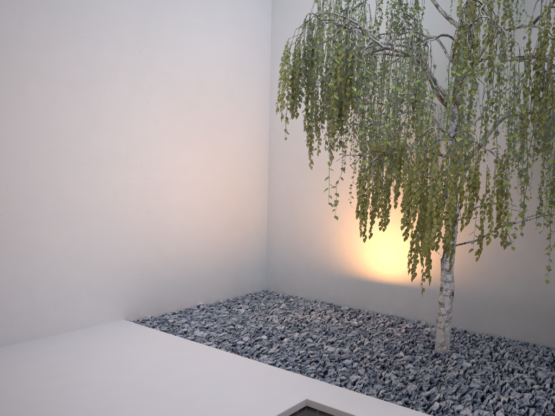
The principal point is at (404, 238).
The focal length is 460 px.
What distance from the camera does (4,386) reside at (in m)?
2.42

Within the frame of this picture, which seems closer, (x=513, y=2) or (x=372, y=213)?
(x=372, y=213)

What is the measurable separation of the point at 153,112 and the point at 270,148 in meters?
1.24

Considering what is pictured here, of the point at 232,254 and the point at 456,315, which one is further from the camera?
the point at 232,254

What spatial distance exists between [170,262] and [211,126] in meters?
1.26

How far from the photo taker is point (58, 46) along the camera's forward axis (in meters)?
3.07

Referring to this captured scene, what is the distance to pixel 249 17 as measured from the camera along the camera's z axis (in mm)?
4362

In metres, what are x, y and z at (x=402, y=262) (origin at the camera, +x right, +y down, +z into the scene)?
(-0.03, 0.21, 4.03)

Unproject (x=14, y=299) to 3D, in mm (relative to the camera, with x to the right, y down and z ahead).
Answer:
(-2568, 402, 3002)

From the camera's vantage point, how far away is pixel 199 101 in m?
4.01

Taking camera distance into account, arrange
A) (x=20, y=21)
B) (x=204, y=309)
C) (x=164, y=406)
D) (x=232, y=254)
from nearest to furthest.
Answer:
(x=164, y=406)
(x=20, y=21)
(x=204, y=309)
(x=232, y=254)

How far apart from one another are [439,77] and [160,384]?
9.58ft

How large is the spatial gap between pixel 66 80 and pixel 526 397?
12.1ft

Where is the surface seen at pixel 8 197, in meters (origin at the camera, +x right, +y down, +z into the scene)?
(-2.55, -0.26, 2.92)

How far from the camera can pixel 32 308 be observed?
3.09 meters

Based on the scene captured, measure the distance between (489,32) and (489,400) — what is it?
194cm

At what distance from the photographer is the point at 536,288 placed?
3.45 metres

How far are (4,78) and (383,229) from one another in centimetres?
262

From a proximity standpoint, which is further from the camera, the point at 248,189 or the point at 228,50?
the point at 248,189

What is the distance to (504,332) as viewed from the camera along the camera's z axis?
360cm

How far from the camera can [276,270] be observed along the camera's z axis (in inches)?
189

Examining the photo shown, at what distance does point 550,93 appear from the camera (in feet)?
7.32

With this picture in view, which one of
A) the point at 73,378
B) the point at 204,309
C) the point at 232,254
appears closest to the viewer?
the point at 73,378
